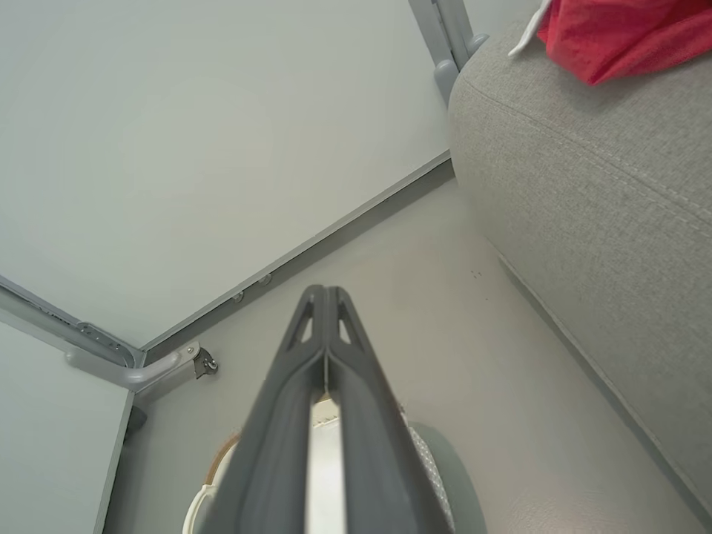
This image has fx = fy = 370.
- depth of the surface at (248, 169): 68.4 centimeters.
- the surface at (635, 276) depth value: 23.1 centimeters.
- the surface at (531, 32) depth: 32.2 centimeters.
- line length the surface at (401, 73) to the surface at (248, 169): 32.5 centimeters.
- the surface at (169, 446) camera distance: 75.3 centimeters.
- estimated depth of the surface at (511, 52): 33.4 centimeters.
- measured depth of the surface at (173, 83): 56.2 centimeters.
